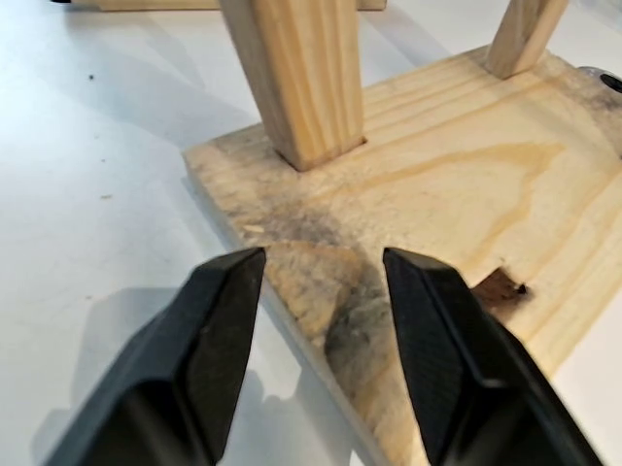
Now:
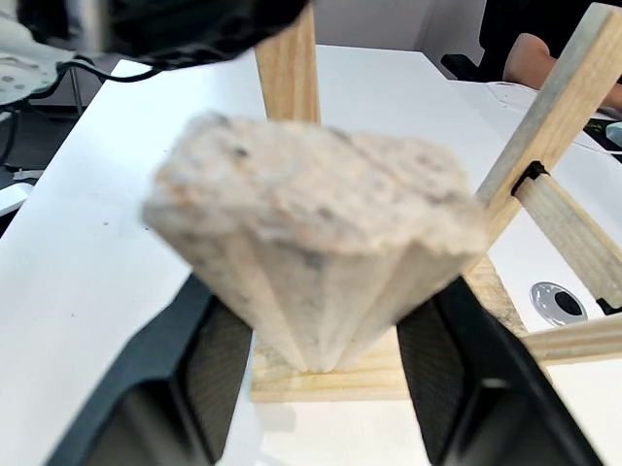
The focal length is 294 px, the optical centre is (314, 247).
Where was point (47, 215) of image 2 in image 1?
out of view
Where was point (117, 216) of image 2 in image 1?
out of view
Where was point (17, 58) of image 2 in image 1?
out of view
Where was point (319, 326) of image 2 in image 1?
moved
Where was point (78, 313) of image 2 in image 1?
out of view
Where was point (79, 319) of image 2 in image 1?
out of view
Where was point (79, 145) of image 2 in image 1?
out of view
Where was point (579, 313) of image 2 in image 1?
out of view
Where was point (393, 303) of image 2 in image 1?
moved
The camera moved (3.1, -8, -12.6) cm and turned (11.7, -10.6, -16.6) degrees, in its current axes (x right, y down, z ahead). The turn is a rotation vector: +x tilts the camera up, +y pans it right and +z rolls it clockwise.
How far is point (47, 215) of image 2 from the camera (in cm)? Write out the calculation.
Match in image 1: out of view, so can't triangulate
Depth: about 30.7 cm
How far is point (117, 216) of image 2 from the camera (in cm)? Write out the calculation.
Match in image 1: out of view, so can't triangulate
Depth: about 31.4 cm
